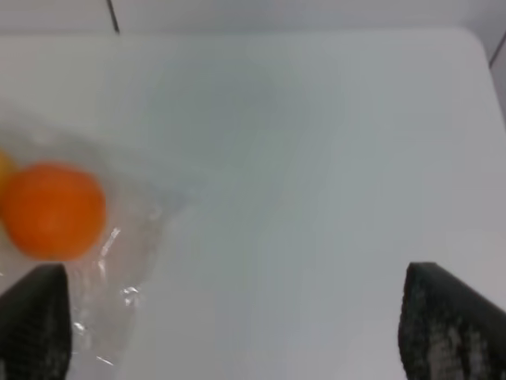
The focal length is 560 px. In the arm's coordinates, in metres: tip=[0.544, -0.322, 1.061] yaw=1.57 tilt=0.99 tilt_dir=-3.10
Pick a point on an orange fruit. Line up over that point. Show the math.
Orange fruit: pixel (53, 203)
Where the gripper would land: below the image
Offset right in the image ≈ -0.130 m
Offset up in the image ≈ 0.164 m
Image right, in the arm's axes = (cos(yaw), sin(yaw)) = (cos(1.57), sin(1.57)) = (0.001, 1.000)
Image up, in the arm's axes = (-sin(yaw), cos(yaw)) = (-1.000, 0.001)
Move = offset right × image right + offset up × image up = -0.130 × (0.001, 1.000) + 0.164 × (-1.000, 0.001) = (-0.164, -0.130) m
New position = tip + move = (0.544, -0.322) + (-0.164, -0.130) = (0.380, -0.452) m
Length of the move = √((-0.164)² + (-0.130)²) = 0.209 m
Already lined up (within 0.02 m)? 0.209 ≥ 0.02, so no
